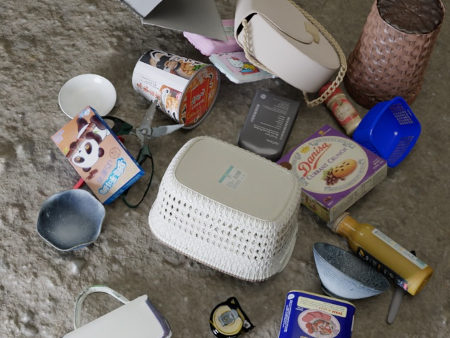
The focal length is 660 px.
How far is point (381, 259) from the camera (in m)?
1.07
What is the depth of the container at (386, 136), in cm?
118.4
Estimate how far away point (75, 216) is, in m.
1.06
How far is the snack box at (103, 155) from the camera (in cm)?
113.0
